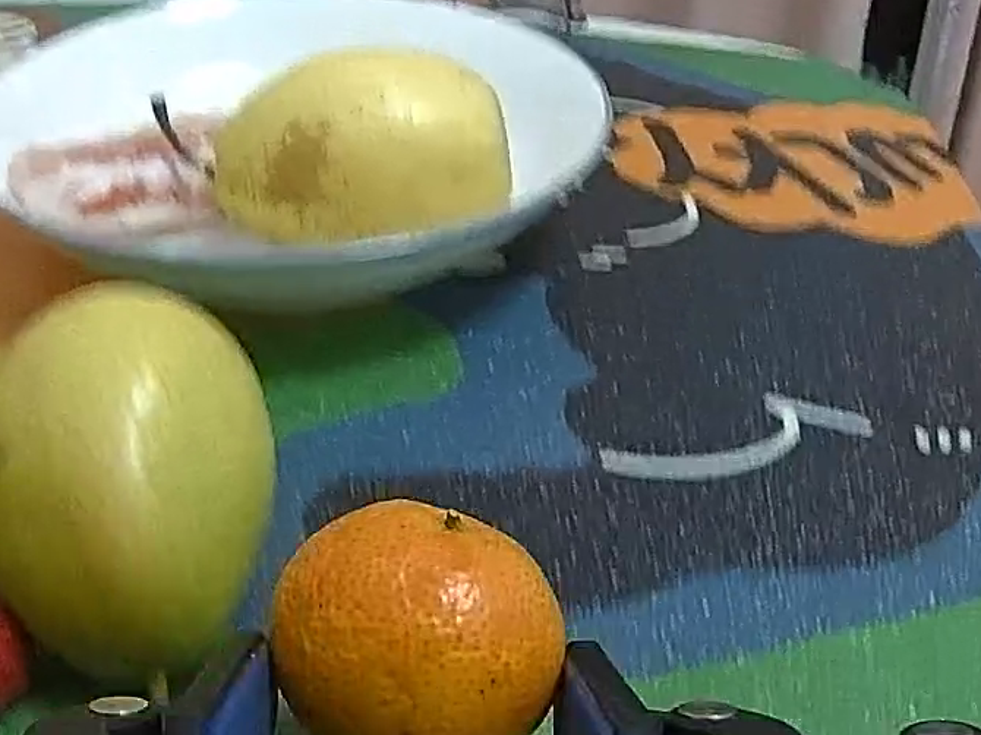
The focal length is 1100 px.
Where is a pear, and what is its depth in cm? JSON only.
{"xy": [369, 141], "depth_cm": 27.2}
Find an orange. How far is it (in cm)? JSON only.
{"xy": [418, 636], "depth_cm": 12.6}
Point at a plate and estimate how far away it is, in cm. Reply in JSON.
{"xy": [207, 49], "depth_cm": 39.8}
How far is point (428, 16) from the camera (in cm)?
40.1
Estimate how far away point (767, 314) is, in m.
0.314
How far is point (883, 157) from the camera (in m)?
0.406
